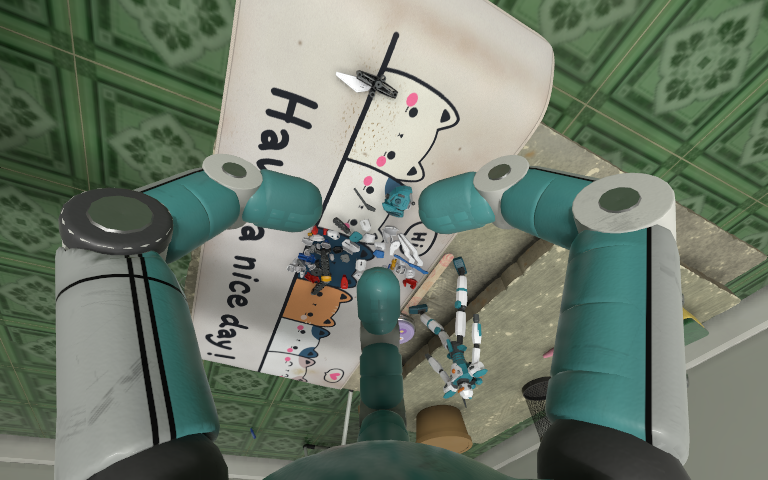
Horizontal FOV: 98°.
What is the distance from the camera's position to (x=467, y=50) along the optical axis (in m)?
0.318

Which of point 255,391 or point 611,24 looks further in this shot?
point 255,391

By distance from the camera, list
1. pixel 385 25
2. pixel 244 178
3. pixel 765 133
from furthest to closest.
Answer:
pixel 765 133, pixel 385 25, pixel 244 178

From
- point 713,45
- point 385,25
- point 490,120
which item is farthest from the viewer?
point 713,45

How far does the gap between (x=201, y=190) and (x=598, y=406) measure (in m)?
0.091

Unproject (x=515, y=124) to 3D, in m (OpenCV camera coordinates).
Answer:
(0.140, -0.123, 0.355)

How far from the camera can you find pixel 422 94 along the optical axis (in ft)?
1.087

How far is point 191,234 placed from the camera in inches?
3.09

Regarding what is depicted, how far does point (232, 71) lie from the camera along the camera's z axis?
1.021 feet

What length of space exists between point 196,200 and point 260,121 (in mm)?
296

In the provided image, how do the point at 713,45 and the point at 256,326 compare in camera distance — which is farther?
the point at 713,45

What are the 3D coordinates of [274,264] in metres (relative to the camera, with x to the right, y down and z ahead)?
(-0.155, 0.035, 0.471)

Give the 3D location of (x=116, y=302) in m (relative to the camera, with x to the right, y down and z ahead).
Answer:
(-0.044, 0.010, 0.055)

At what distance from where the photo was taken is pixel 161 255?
72 millimetres

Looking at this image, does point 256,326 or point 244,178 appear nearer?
point 244,178

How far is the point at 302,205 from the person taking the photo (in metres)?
0.104

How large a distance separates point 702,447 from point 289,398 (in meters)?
1.497

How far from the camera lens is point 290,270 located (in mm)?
481

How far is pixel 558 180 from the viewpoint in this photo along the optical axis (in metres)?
0.083

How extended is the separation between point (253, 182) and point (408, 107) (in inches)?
10.94

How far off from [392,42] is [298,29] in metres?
0.083

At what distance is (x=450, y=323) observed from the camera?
55.3 cm

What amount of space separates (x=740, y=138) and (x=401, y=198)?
2.828ft
